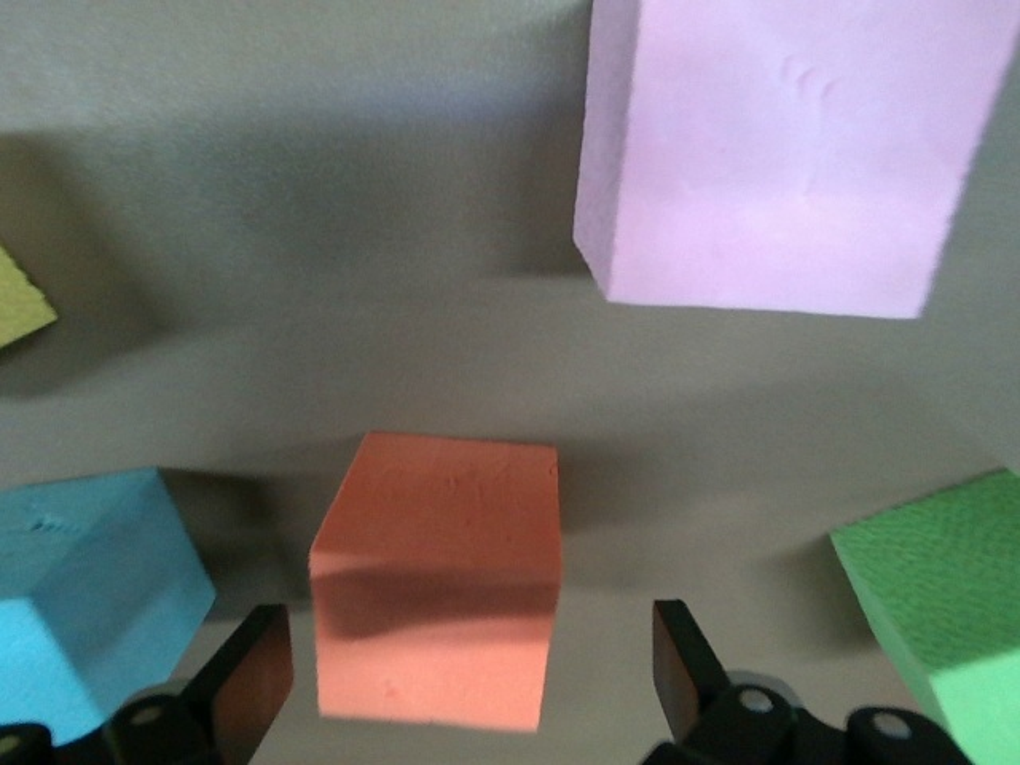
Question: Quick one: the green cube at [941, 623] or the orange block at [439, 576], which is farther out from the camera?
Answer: The green cube.

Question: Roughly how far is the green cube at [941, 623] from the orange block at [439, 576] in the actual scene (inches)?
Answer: 5.6in.

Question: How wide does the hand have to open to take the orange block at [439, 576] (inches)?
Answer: 2.3in.

